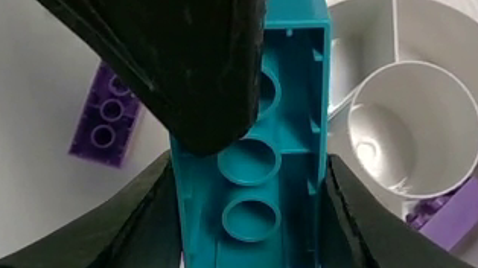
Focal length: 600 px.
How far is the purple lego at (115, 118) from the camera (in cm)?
36.2
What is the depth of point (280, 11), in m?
0.117
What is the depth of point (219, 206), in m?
0.132
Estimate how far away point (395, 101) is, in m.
0.333
